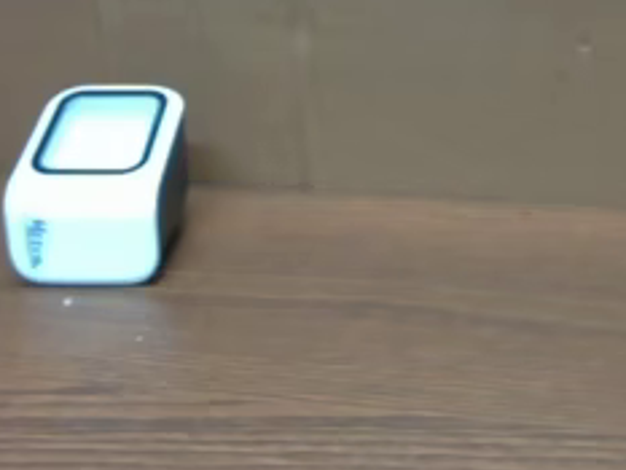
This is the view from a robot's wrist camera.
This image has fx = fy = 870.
Comparing how far pixel (x=116, y=339) and pixel (x=409, y=89) are from the camera, the nearer is pixel (x=116, y=339).
The depth of pixel (x=554, y=159) is 592 mm.
Straight-line distance, pixel (x=12, y=412) to pixel (x=116, y=339): 69 mm.
